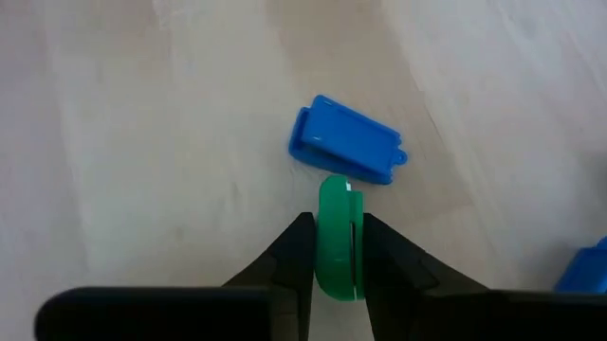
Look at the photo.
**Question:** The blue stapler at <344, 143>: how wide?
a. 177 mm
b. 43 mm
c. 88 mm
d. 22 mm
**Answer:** d

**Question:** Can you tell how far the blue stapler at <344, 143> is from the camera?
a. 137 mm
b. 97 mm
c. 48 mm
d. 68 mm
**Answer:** b

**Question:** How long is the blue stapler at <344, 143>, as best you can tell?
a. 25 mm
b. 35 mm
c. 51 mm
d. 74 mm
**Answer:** b

